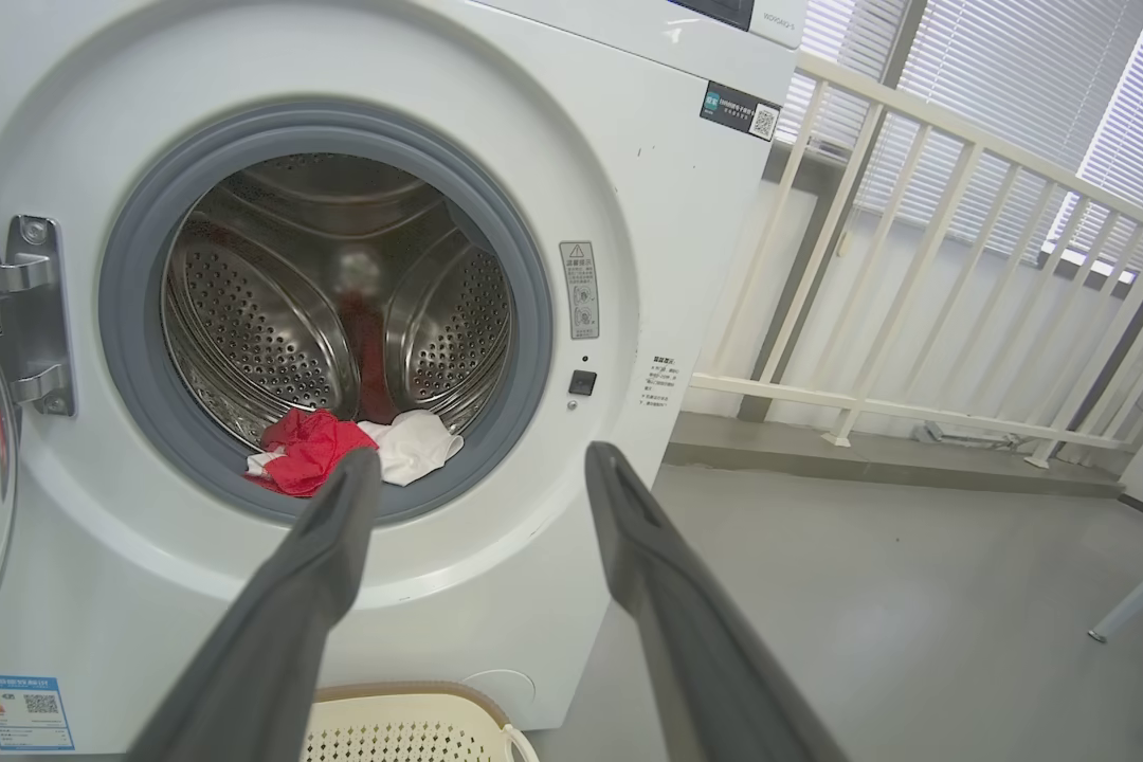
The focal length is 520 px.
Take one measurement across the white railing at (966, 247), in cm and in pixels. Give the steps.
Real size ≈ 88.8 cm
Edges: (898, 417), (1009, 143)
Size in pixels = √((1009 - 898)² + (417 - 143)²) = 296 px
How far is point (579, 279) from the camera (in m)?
0.415
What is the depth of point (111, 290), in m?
0.344
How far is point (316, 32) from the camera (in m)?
0.314
